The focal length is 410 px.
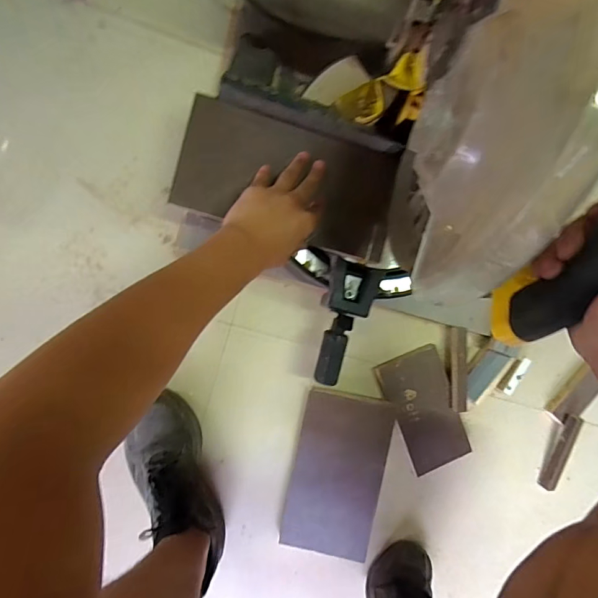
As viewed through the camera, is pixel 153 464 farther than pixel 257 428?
No

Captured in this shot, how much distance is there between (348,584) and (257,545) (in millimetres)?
176

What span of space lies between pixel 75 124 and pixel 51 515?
0.569 meters

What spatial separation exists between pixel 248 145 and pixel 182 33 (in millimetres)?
229

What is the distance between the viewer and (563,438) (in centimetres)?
71.6

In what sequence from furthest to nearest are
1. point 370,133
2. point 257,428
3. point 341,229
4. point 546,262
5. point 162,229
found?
point 257,428 → point 162,229 → point 341,229 → point 370,133 → point 546,262

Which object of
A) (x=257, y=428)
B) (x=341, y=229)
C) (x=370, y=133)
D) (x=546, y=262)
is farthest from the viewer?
(x=257, y=428)

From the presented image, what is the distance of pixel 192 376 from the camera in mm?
633

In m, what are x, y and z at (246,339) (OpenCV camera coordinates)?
(-0.084, 0.064, 0.648)

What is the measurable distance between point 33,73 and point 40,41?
4.5cm

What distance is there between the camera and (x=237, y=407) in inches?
26.08

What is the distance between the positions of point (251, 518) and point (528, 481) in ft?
1.654

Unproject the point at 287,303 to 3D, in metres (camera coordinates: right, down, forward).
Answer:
(-0.018, 0.006, 0.643)

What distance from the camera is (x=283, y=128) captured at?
519 millimetres

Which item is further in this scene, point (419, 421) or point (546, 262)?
point (419, 421)

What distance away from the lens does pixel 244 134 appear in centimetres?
51.3

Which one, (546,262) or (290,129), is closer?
(546,262)

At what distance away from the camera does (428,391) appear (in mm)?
674

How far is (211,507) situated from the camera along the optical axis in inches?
23.70

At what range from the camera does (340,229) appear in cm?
54.0

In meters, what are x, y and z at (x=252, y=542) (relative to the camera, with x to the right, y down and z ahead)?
(-0.076, 0.402, 0.669)

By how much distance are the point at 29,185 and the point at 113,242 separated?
0.451ft

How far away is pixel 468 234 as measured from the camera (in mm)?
291
